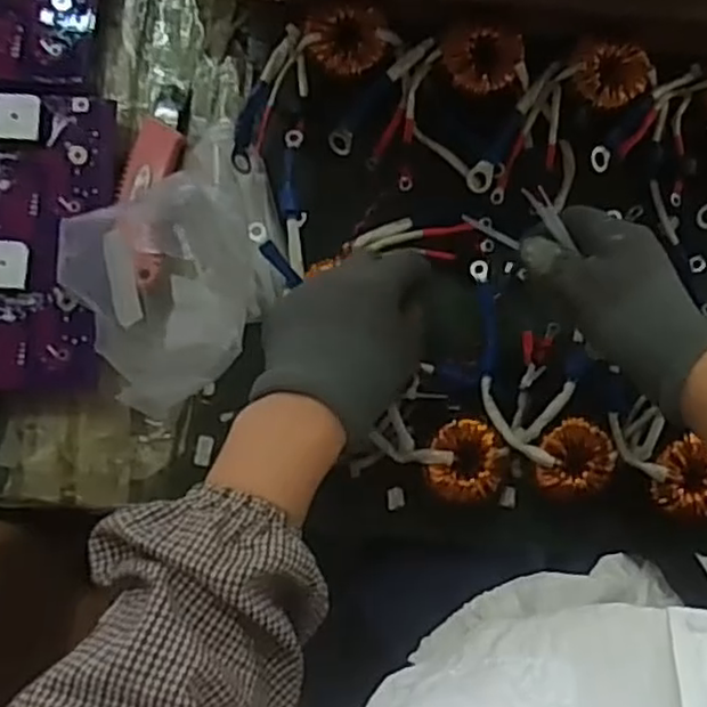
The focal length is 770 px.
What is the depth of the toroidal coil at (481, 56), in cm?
53.5
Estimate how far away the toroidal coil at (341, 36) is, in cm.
53.3
